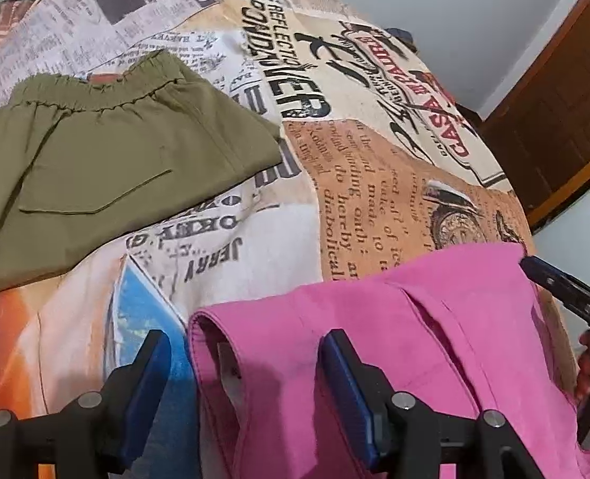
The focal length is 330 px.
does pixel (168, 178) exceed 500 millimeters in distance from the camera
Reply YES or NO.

NO.

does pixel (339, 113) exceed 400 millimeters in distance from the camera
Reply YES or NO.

NO.

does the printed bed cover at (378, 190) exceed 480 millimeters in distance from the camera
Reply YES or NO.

NO.

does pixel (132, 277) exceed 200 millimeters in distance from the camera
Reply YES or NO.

NO.

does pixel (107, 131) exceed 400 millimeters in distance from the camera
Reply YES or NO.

NO.

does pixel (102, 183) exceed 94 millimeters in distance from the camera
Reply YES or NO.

YES.

